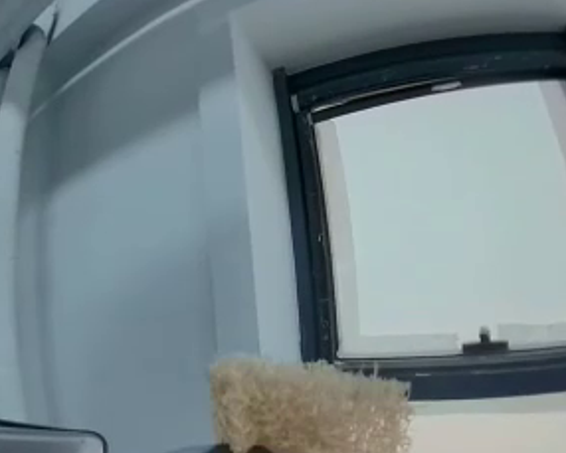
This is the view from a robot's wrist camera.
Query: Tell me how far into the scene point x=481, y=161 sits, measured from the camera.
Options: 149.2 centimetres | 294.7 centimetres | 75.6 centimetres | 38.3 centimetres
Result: 75.6 centimetres
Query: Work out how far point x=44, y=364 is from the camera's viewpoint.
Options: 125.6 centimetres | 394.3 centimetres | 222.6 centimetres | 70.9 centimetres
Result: 70.9 centimetres
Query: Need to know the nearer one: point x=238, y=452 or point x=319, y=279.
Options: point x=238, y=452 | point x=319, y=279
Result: point x=238, y=452
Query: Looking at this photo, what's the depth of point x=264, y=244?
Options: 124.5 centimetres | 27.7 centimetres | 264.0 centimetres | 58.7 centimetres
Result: 58.7 centimetres
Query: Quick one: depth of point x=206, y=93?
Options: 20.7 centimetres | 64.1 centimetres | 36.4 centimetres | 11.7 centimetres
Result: 64.1 centimetres
